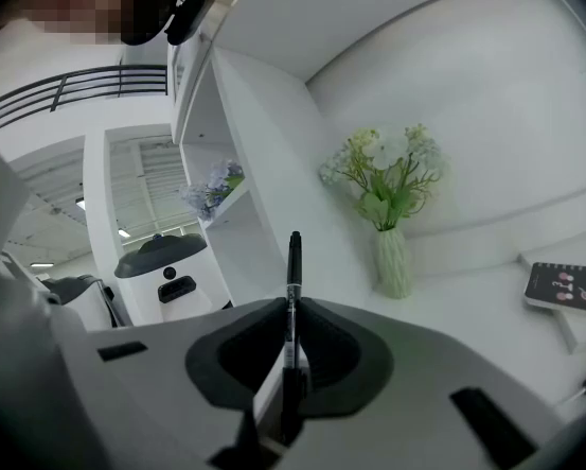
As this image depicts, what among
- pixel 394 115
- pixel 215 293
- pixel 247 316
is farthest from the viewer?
pixel 215 293

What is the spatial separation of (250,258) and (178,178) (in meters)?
3.41

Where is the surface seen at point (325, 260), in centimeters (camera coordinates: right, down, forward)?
(4.5, 3.5, 21.8)

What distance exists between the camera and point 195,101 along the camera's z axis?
0.23 metres

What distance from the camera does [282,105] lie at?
8.49 inches

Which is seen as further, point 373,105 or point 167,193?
point 167,193

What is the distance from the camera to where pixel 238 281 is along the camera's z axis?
39.8 cm

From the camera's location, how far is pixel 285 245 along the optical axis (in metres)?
0.18

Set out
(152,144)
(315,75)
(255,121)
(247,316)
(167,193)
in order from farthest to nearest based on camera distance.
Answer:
(167,193) → (152,144) → (315,75) → (255,121) → (247,316)

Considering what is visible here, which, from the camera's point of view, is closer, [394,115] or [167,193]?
[394,115]

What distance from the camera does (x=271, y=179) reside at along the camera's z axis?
179 mm

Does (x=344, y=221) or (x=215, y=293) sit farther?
(x=215, y=293)

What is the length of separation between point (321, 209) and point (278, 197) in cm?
7.7

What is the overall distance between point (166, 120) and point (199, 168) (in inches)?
70.19

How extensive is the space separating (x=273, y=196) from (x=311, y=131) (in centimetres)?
17.2

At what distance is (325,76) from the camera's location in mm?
267

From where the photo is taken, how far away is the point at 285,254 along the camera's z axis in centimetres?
17.4

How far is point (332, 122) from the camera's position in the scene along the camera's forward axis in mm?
307

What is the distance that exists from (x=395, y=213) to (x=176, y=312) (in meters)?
0.83

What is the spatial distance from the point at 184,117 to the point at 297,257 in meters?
0.40

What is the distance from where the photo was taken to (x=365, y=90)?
234 millimetres

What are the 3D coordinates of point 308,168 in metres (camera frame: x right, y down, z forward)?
(0.024, -0.101, 0.229)

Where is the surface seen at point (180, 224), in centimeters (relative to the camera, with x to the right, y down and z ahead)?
(-298.4, -23.7, 375.2)
